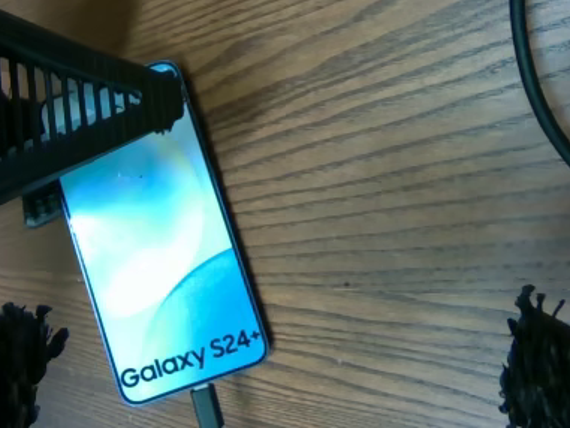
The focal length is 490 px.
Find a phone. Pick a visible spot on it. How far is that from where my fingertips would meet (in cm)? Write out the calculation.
Where the fingertips would meet: at (280, 334), depth: about 9.5 cm
Phone: at (144, 204), depth: about 23.3 cm
Ahead = object depth - fingertip depth = 23.3 - 9.5 = 13.8 cm
Right of the fingertips: about -6.5 cm
Down from the fingertips: about -1.2 cm
Straight-line distance = sqrt(ahead^2 + right^2 + down^2) = sqrt(13.8^2 + (-6.5)^2 + (-1.2)^2) = 15.3 cm
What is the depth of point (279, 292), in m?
0.236
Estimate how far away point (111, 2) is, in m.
0.280
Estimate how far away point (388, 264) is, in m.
0.203
